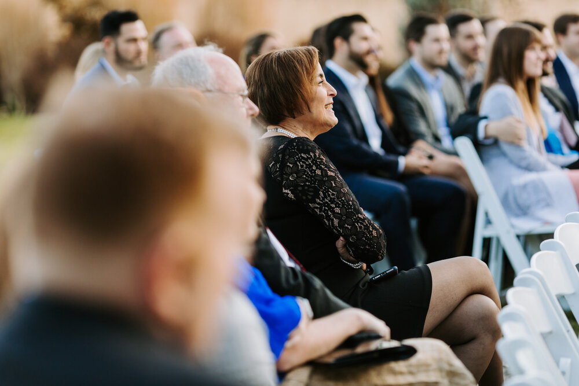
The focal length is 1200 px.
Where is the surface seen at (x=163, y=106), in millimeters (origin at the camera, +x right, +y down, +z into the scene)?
(-143, -98, 1357)

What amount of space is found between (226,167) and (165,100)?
10cm

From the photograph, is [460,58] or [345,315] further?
[460,58]

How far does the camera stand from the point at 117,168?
4.13ft

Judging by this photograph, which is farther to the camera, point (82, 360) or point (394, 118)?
point (394, 118)

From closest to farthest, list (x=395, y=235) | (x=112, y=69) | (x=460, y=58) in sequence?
1. (x=395, y=235)
2. (x=112, y=69)
3. (x=460, y=58)

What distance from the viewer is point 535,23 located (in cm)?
1158

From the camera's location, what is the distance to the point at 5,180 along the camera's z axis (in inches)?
58.9

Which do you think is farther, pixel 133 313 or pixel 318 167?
pixel 318 167

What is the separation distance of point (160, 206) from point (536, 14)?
27851 mm

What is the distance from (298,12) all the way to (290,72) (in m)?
20.0

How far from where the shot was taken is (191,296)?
1345 mm

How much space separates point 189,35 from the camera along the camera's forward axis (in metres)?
11.3

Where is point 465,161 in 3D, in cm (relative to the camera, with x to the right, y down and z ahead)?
(117, -21, 794)

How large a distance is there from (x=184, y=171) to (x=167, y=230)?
0.07 meters

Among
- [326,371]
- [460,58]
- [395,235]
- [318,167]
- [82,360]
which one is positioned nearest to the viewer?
[82,360]

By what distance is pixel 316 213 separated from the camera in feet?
14.4

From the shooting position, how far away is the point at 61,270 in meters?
1.30

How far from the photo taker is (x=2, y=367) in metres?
1.23

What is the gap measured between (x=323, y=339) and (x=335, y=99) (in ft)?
20.0

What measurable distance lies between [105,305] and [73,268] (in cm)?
5

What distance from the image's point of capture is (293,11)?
80.5 ft

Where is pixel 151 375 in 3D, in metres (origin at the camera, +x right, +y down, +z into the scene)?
(-0.14, 0.19, 1.23)
